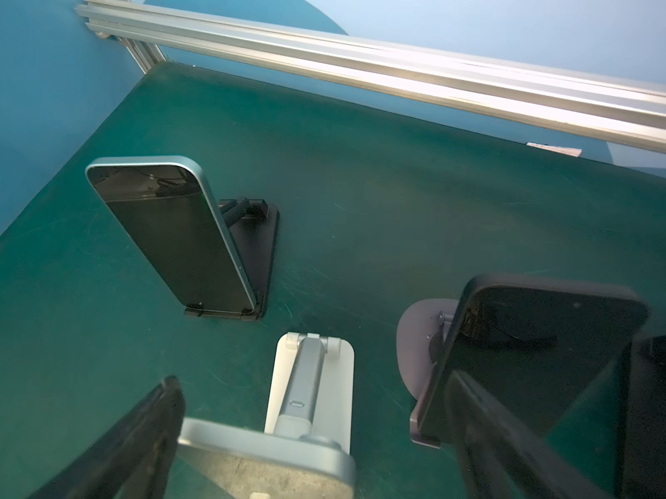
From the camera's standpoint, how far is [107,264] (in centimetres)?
29.6

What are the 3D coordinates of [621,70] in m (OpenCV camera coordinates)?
(0.235, -0.138, 0.242)

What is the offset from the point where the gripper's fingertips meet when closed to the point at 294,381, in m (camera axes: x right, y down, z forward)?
(-0.017, 0.036, 0.091)

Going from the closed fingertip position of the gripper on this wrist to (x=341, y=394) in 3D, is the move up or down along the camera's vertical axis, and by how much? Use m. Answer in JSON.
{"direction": "down", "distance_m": 0.062}

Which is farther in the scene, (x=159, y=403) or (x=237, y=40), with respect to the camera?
(x=237, y=40)

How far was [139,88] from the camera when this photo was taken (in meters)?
0.404

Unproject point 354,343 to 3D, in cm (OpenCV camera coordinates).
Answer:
(1.7, 7.5, 25.3)

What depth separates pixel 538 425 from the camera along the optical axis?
187 millimetres

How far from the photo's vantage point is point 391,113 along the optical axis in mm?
345

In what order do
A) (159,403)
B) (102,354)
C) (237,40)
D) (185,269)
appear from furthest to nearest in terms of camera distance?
1. (237,40)
2. (102,354)
3. (185,269)
4. (159,403)

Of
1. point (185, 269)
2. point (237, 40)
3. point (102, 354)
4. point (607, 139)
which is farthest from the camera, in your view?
point (237, 40)

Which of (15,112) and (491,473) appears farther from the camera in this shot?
(15,112)

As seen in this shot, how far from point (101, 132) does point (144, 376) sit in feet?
1.121

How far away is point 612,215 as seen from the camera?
0.278 metres

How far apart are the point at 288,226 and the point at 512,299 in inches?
8.36

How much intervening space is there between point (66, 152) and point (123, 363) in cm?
32.4

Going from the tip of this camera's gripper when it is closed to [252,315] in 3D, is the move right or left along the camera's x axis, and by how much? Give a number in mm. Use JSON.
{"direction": "left", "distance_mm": 62}

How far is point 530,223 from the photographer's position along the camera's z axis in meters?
0.281

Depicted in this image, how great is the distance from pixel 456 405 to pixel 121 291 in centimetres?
32.3

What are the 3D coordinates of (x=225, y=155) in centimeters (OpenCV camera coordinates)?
(-13.8, -11.3, 34.1)

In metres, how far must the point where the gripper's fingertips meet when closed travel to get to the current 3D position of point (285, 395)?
0.092

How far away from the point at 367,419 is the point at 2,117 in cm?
52.4

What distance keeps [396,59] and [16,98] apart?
466 mm

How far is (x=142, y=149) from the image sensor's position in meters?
0.355

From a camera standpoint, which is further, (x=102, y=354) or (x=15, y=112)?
(x=15, y=112)

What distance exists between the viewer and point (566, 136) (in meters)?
0.300

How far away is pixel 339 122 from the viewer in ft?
1.135
